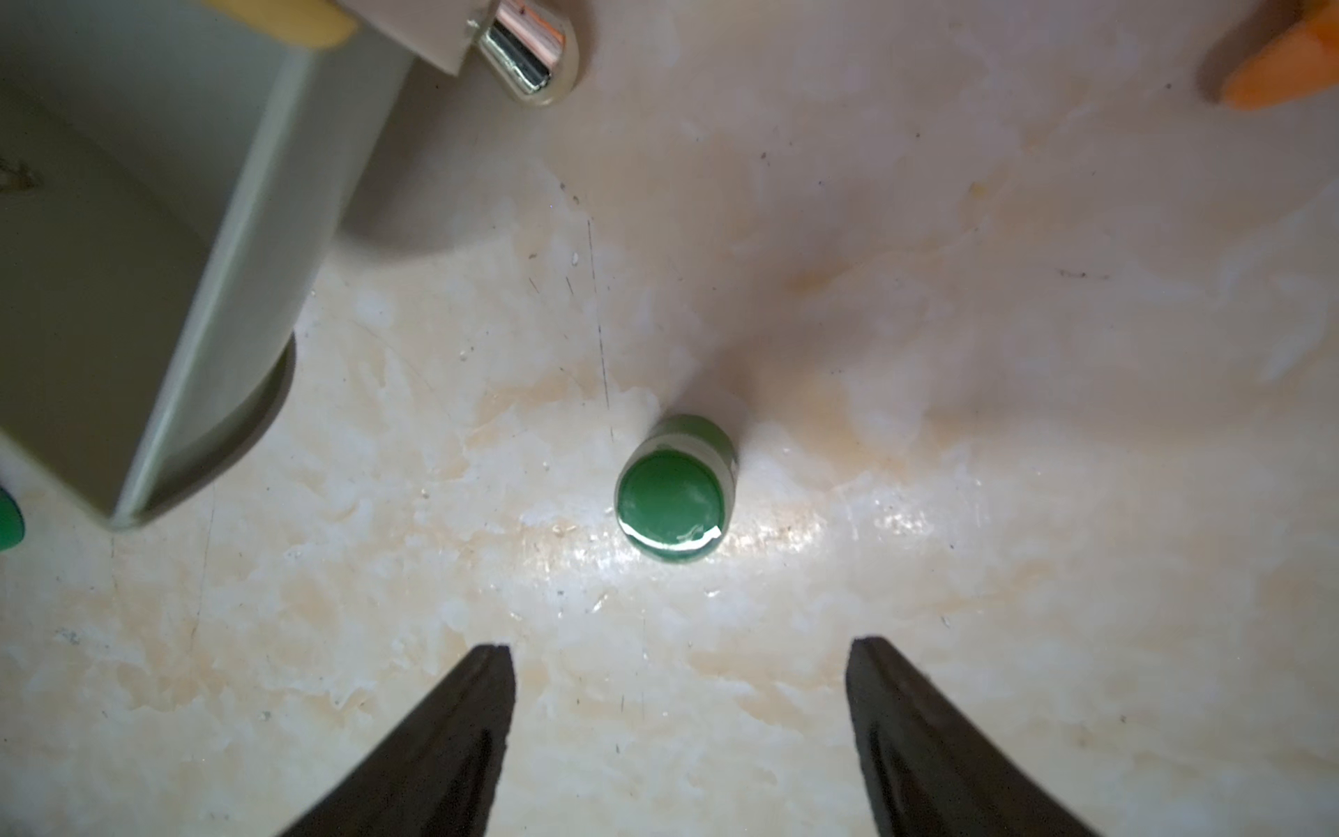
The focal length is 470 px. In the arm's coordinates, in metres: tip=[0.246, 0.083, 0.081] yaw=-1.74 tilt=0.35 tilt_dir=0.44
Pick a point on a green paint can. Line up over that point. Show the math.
Green paint can: pixel (676, 480)
Spot straight below the gripper: (718, 530)
Gap right in the image ≈ -0.008 m
Gap up in the image ≈ 0.027 m
Image right, in the arm's axes = (cos(yaw), sin(yaw)) = (cos(-1.74), sin(-1.74)) = (-0.168, -0.986)
Image up, in the arm's axes = (-sin(yaw), cos(yaw)) = (0.986, -0.168)
Move = gap right · image right + gap up · image up = -0.008 · (-0.168, -0.986) + 0.027 · (0.986, -0.168) = (0.028, 0.003) m
Goal = tip + move = (0.246, 0.083) + (0.028, 0.003) = (0.274, 0.086) m
Distance to move = √(0.028² + 0.003²) = 0.028 m
Lined up before moving (within 0.02 m)? 0.028 ≥ 0.02, so no
